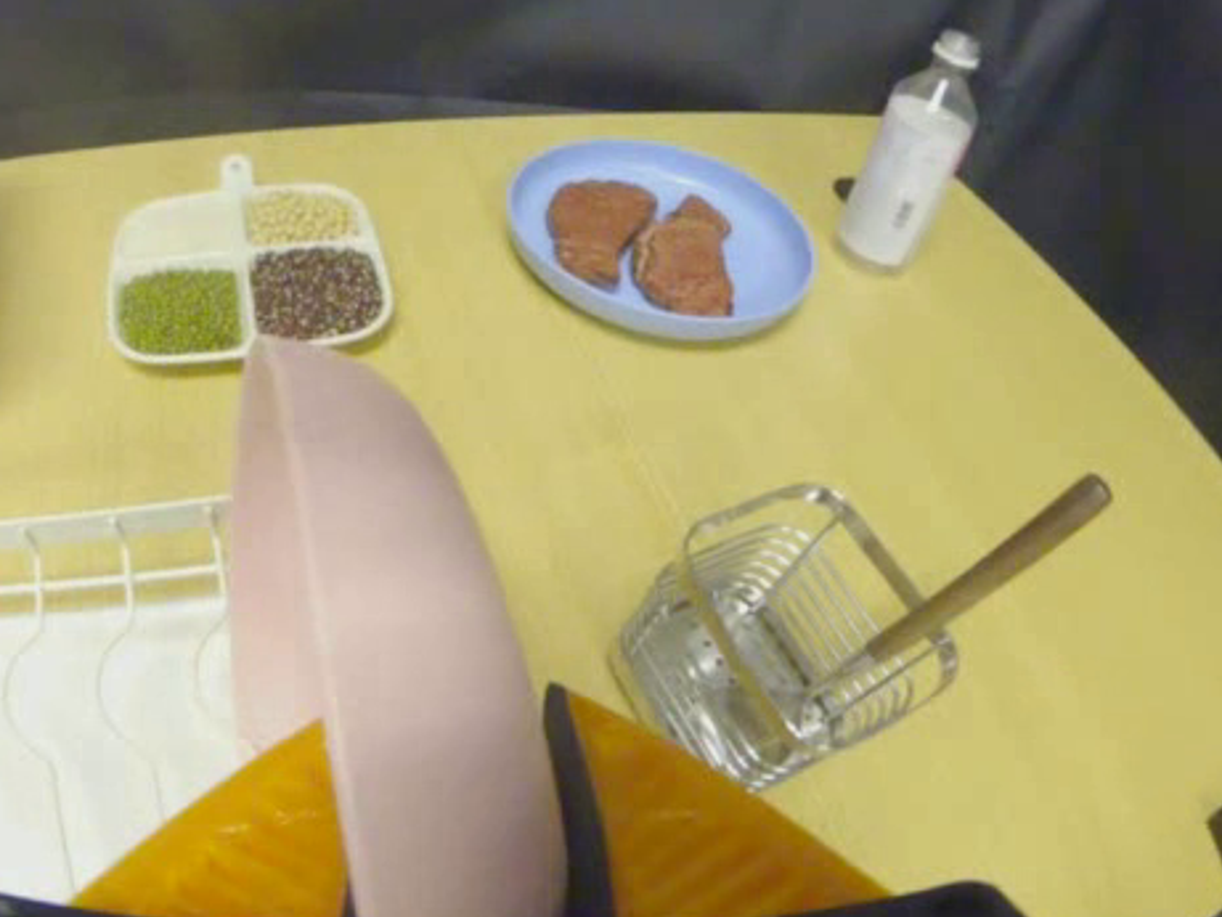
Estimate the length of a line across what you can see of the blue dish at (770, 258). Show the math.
Real size ≈ 21.5 cm
Edge pixels: (507, 189), (806, 289)
Apparent size = sqrt((806 - 507)^2 + (289 - 189)^2) = 315 px
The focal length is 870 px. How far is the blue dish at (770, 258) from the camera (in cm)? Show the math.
Depth = focal length * real size / apparent size = 870 * 21.5 / 315 = 59.4 cm
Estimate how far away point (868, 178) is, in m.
0.563
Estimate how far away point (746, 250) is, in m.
0.575
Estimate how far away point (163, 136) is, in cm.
73.2
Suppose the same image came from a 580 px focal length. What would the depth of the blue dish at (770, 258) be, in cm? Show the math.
Depth = focal length * real size / apparent size = 580 * 21.5 / 315 = 39.6 cm
